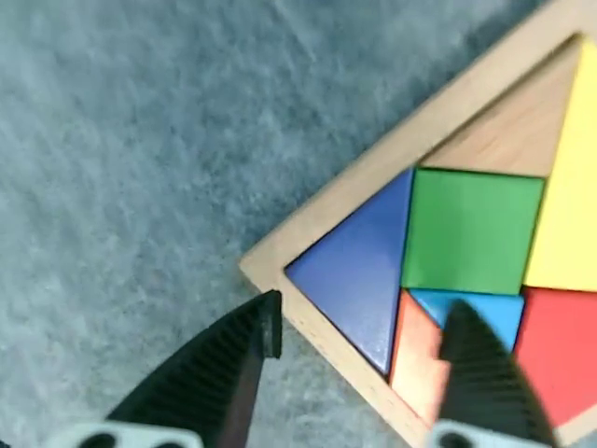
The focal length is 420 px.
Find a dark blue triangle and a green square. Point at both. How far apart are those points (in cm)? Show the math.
Dark blue triangle: pixel (354, 267), depth ≈ 12.5 cm
Green square: pixel (471, 229), depth ≈ 12.0 cm
Gap in the image plane ≈ 3.5 cm
Depth gap = 12.5 - 12.0 = 0.5 cm
Total distance = sqrt(gap in the image plane^2 + depth gap^2) = sqrt(3.5^2 + 0.5^2) = 3.5 cm
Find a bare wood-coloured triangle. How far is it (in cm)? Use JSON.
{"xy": [504, 140], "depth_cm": 11.4}
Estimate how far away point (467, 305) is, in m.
0.119
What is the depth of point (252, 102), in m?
0.121
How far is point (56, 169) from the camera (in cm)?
12.7
